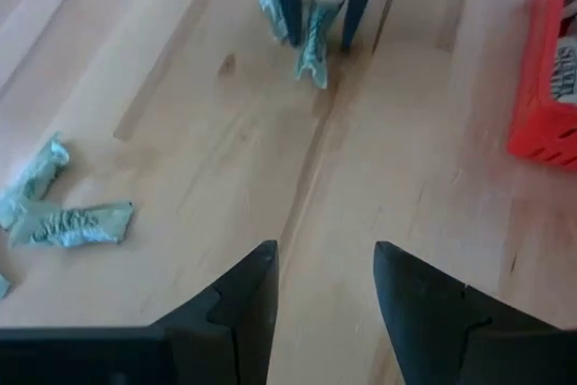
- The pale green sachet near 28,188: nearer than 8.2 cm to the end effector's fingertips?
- No.
